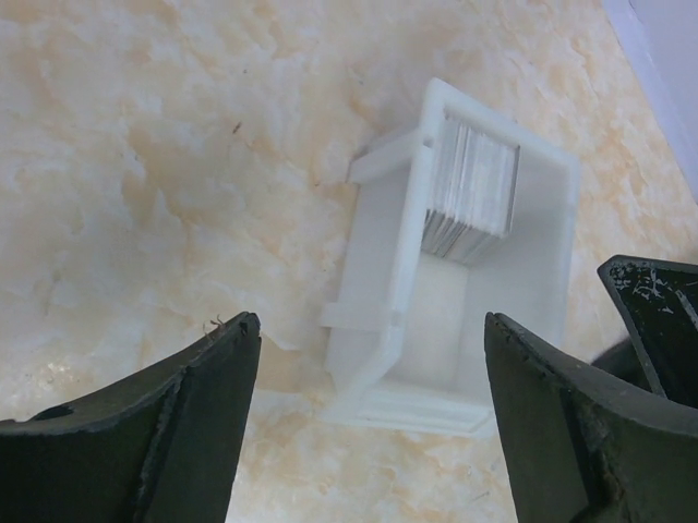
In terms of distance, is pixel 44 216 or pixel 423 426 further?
pixel 423 426

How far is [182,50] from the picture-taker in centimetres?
25.5

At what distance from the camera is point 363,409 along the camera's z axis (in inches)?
9.54

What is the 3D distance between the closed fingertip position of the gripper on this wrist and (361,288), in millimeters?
103

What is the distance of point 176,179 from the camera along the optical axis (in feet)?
0.816

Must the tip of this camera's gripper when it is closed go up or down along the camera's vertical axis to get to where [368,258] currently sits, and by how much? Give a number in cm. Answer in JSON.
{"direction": "up", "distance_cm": 2.1}

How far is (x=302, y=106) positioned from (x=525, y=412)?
23.1 centimetres

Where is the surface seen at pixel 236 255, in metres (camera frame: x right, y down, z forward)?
(-0.062, -0.003, 0.261)

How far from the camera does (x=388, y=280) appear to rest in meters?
0.220

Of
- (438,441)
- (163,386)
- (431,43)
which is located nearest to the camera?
(163,386)

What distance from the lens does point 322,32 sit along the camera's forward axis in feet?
0.971

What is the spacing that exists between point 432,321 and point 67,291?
21.2cm

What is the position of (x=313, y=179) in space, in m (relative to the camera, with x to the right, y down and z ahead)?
(-0.021, -0.050, 0.286)

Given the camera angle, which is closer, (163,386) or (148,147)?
(163,386)

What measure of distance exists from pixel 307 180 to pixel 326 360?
0.107 metres

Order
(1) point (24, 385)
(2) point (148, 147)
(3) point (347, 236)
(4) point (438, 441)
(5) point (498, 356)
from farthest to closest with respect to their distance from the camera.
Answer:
(4) point (438, 441), (3) point (347, 236), (2) point (148, 147), (1) point (24, 385), (5) point (498, 356)

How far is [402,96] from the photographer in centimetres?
32.2

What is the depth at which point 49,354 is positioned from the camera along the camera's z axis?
0.217 m

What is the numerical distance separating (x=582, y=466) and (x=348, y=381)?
162 mm

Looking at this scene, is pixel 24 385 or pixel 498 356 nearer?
pixel 498 356

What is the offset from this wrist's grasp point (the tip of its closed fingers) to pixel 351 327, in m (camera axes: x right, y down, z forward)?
(-0.005, 0.014, 0.089)

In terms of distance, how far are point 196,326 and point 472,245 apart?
16.3 cm

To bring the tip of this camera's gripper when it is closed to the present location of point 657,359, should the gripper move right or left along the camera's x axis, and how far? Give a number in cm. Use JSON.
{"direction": "right", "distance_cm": 11.1}

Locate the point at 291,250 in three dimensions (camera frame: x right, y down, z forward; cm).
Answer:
(-3.3, -0.7, 27.6)

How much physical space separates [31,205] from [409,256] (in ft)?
0.570

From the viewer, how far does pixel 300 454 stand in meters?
0.269

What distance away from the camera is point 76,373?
221mm
